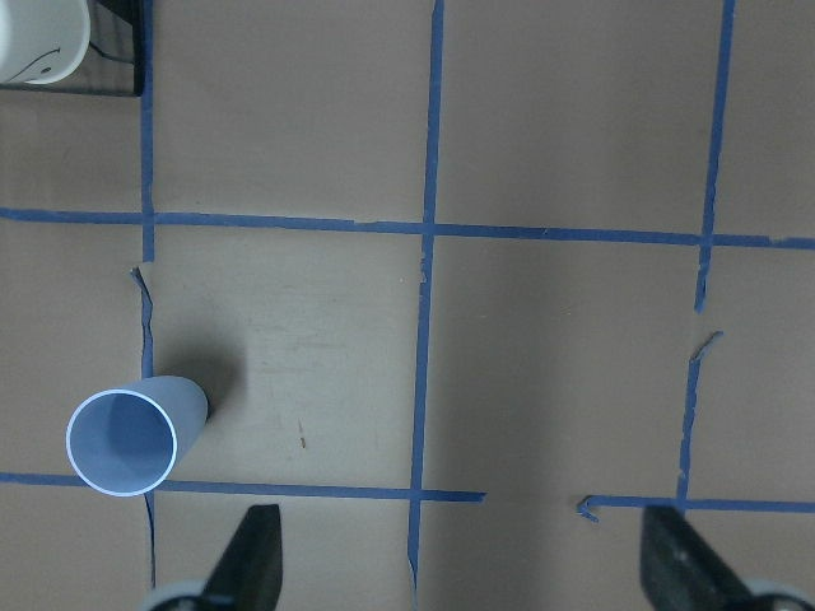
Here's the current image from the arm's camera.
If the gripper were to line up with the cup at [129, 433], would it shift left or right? The cup at [129, 433]? left.
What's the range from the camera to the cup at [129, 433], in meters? About 0.489 m.
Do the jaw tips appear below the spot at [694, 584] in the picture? No.
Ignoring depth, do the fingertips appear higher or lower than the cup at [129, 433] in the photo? In the photo, the fingertips appear lower than the cup at [129, 433].
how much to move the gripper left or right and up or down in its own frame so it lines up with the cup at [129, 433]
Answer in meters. Shift 0.248 m to the left and 0.084 m down.
